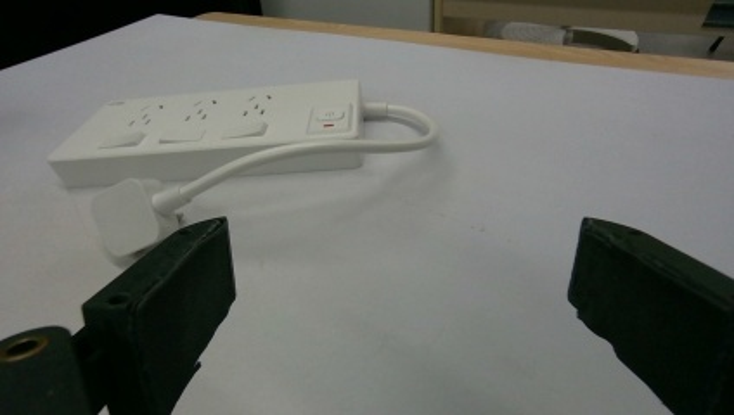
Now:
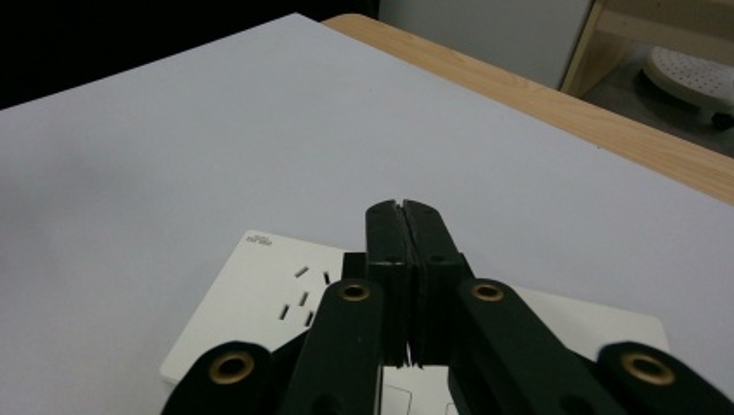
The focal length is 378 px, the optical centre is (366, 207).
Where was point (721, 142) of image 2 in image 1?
hidden
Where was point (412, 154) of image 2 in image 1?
[240, 65]
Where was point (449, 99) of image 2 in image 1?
[271, 35]
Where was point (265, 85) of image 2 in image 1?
[131, 54]
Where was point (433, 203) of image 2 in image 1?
[250, 82]
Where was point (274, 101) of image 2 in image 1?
[138, 60]
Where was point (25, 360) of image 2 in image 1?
out of view
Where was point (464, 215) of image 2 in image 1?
[270, 82]
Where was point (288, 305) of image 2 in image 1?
[134, 120]
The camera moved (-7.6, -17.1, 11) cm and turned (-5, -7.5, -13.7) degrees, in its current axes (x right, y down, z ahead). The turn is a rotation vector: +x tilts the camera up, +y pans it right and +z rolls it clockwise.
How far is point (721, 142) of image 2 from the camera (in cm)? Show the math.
Match in image 1: hidden, so can't triangulate
Estimated depth ≈ 127.1 cm
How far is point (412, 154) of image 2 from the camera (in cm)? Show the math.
Match in image 1: (240, 65)
Lens distortion: small
Corrected for the turn = (240, 65) rotated by (5, 7.5, 13.7) degrees = (330, 10)
Shift in y = 10 - 154 = -144 px
Pixels from centre = 10 - 207 = -197 px
Depth = (focal length · move down - pixels from centre · move ahead) / shift = (378 · (-17.1) - (-197) · 11) / (-144) = (-6463.8 - (-2167)) / (-144) = -4296.8 / (-144) = 29.8 cm
